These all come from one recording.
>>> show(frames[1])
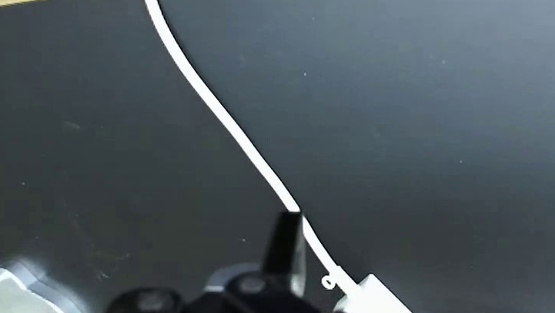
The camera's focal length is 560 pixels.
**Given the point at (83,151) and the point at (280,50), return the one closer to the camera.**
The closer one is the point at (280,50).

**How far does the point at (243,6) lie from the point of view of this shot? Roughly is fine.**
Around 500mm.

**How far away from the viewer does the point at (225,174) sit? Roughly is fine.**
The camera is 544mm from the point at (225,174).

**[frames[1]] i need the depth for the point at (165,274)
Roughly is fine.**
Looks like 590mm.

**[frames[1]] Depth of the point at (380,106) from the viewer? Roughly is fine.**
Maybe 487mm.

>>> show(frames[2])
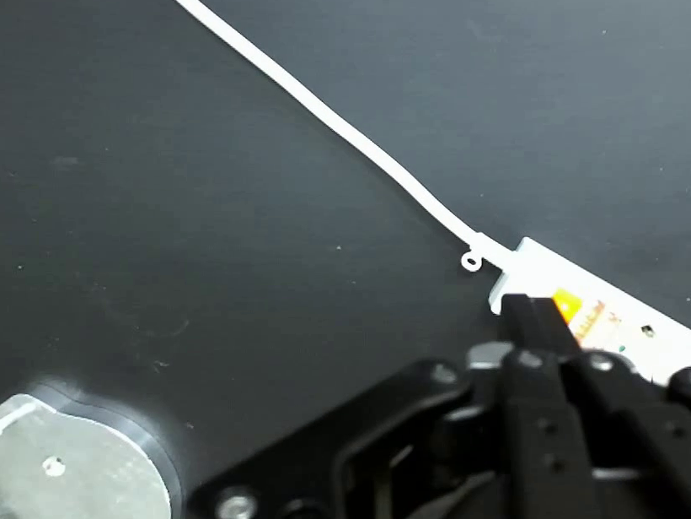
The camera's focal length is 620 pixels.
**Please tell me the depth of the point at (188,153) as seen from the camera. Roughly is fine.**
Estimated at 438mm.

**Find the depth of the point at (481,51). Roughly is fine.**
Roughly 389mm.

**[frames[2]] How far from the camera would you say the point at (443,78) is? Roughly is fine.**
397mm.

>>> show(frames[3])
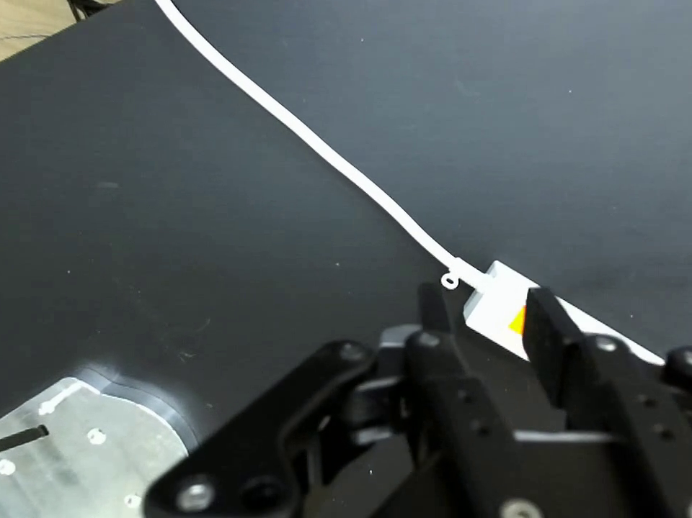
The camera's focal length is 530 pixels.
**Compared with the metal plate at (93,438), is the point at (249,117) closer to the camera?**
Yep.

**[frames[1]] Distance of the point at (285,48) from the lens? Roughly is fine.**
Around 498mm.

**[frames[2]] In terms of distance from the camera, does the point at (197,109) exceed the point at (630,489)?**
Yep.

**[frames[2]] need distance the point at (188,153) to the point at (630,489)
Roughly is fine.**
The distance is about 394mm.

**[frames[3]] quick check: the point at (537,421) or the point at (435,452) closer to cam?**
The point at (435,452) is closer to the camera.

